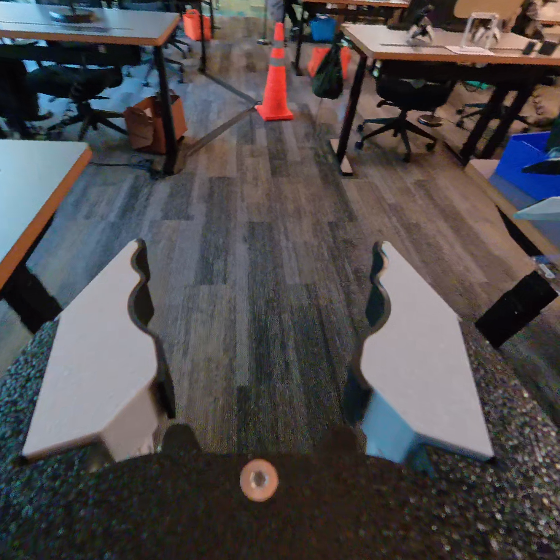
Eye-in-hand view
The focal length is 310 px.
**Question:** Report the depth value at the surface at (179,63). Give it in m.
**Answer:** I'd estimate 3.47 m.

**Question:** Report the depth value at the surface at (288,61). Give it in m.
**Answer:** I'd estimate 4.27 m.

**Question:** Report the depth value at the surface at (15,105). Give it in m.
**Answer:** I'd estimate 1.93 m.

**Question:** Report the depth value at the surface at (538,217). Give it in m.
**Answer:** I'd estimate 0.27 m.

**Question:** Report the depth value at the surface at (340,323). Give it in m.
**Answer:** I'd estimate 1.42 m.

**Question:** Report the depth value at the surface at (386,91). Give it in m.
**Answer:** I'd estimate 2.29 m.

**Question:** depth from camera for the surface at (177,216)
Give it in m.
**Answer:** About 1.80 m from the camera.

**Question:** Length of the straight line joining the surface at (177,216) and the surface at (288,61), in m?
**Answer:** Just about 3.76 m.

